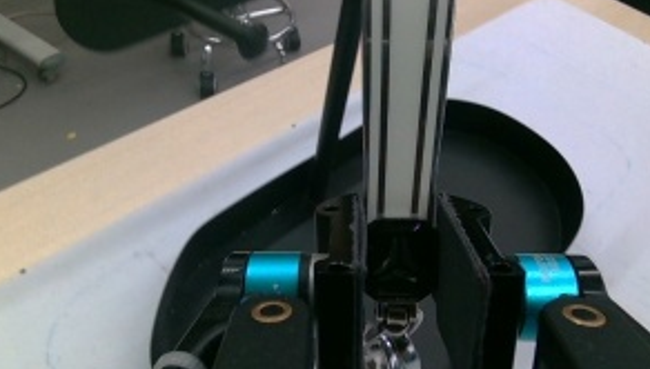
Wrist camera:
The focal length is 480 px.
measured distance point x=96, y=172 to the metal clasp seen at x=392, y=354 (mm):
313
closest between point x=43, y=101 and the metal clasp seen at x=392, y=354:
metal clasp seen at x=392, y=354
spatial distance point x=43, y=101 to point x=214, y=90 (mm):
455
